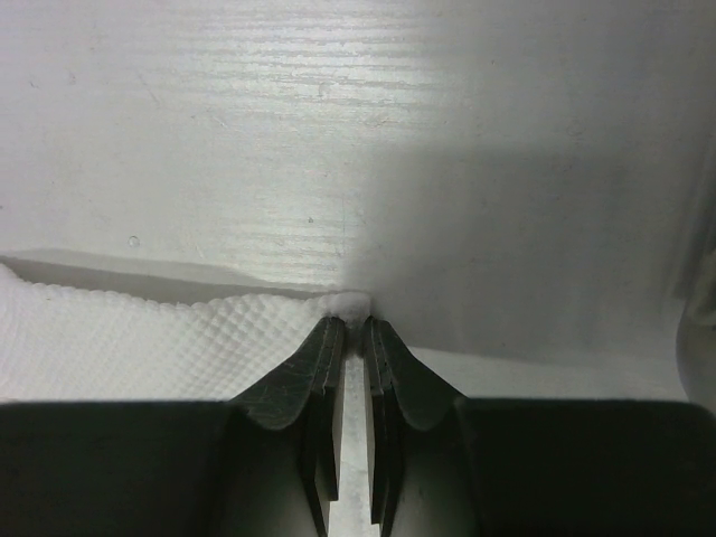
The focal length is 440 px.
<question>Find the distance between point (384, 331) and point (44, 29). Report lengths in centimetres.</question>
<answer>13.3 centimetres or so.</answer>
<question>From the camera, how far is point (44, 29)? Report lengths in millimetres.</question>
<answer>129 millimetres.</answer>
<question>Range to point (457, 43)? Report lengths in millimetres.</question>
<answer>Around 110 millimetres.</answer>
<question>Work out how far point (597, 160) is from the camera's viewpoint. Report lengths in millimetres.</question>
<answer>The camera is 115 millimetres from point (597, 160).</answer>
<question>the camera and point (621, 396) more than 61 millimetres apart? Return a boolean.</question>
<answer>true</answer>
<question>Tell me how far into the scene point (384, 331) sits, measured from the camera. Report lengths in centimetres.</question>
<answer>About 12.3 centimetres from the camera.</answer>
